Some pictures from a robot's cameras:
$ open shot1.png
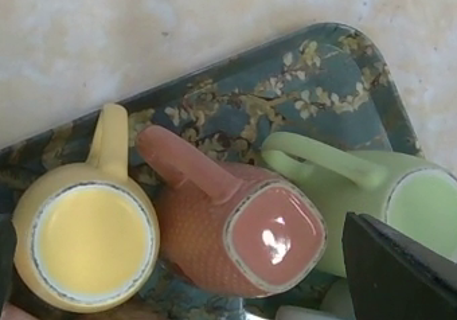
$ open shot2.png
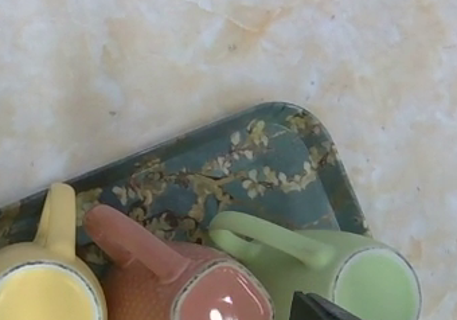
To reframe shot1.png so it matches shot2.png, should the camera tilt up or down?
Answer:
Up.
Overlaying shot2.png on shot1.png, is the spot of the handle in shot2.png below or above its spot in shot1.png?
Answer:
Below.
